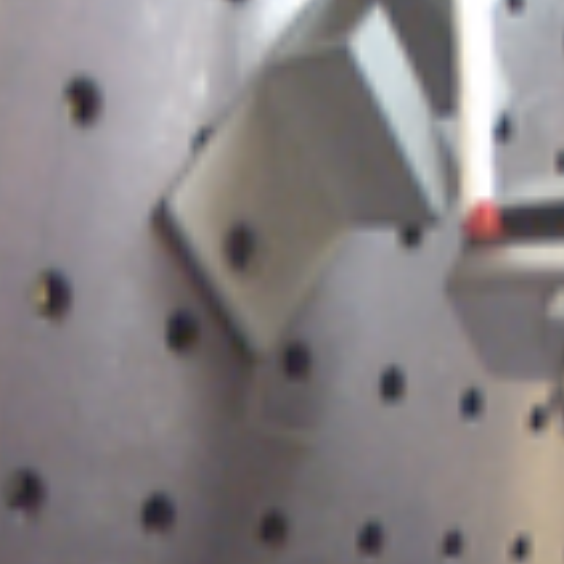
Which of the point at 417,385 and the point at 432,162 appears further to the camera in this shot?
the point at 417,385

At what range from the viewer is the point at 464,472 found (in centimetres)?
18.2

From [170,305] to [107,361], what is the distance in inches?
0.53

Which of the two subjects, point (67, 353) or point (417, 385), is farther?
point (417, 385)

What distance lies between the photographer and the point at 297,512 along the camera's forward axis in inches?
6.20

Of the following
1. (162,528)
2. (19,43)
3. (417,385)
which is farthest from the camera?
(417,385)

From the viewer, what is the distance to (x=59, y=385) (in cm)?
13.1

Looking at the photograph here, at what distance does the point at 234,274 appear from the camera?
0.476 feet

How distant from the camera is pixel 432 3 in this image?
0.450 feet

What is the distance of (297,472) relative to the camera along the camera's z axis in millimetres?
157

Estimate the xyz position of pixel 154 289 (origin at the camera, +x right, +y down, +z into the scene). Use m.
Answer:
(-0.021, 0.001, 0.140)

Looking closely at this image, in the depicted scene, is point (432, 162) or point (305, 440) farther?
point (305, 440)

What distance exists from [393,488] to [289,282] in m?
0.04

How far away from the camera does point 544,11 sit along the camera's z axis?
0.640ft

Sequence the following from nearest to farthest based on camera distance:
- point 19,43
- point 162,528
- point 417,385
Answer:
point 19,43, point 162,528, point 417,385

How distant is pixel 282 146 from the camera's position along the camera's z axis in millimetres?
150

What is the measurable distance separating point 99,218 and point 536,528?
4.90 inches

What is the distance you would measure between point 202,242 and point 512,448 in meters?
0.09

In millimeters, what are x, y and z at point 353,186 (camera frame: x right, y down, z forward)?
(13, -13, 149)

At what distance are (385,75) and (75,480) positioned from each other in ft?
0.23

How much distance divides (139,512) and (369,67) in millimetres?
68

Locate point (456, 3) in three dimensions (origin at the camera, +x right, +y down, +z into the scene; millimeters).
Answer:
(29, -35, 135)

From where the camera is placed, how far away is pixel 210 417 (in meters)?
0.15
